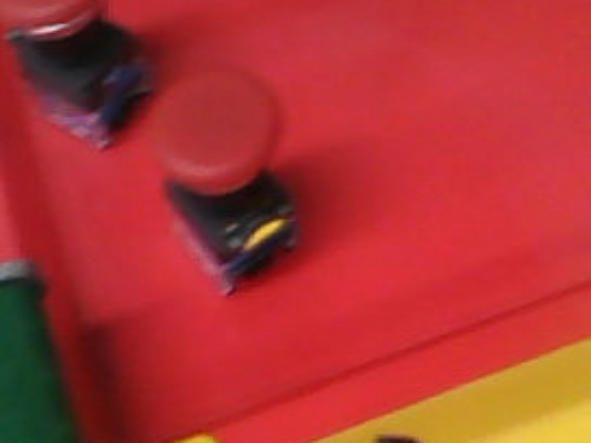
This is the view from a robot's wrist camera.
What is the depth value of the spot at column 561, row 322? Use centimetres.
32.3 centimetres

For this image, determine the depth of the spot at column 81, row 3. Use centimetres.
32.1 centimetres

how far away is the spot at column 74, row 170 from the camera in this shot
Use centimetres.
37.6 centimetres

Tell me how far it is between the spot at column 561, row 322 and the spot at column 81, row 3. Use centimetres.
17.3 centimetres

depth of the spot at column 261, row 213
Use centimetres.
31.5 centimetres

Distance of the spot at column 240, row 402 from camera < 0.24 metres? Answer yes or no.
no

